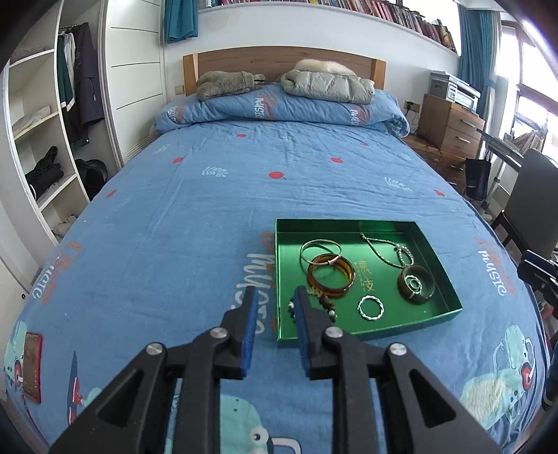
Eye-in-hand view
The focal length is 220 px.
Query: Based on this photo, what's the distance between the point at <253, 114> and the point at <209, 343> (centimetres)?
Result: 120.9 centimetres.
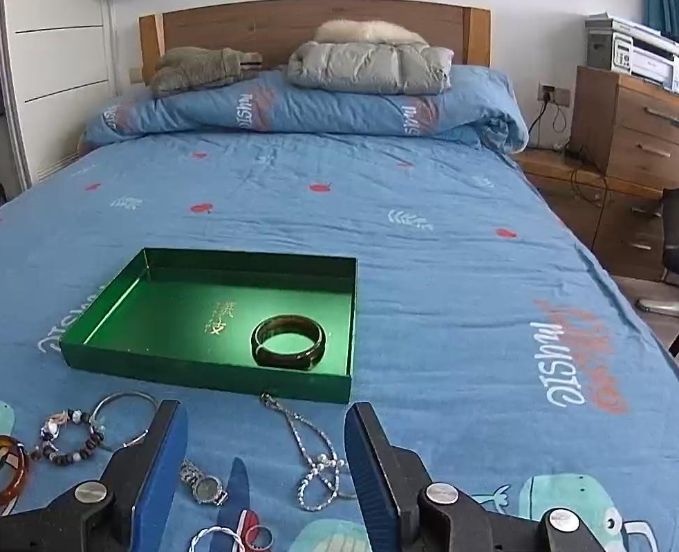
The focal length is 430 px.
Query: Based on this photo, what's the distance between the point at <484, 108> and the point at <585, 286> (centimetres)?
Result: 90.6 centimetres.
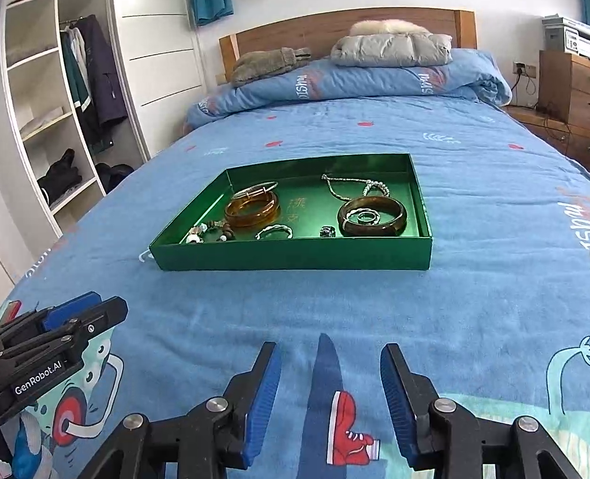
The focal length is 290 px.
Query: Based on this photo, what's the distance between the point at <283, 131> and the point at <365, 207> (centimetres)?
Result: 52.7 centimetres.
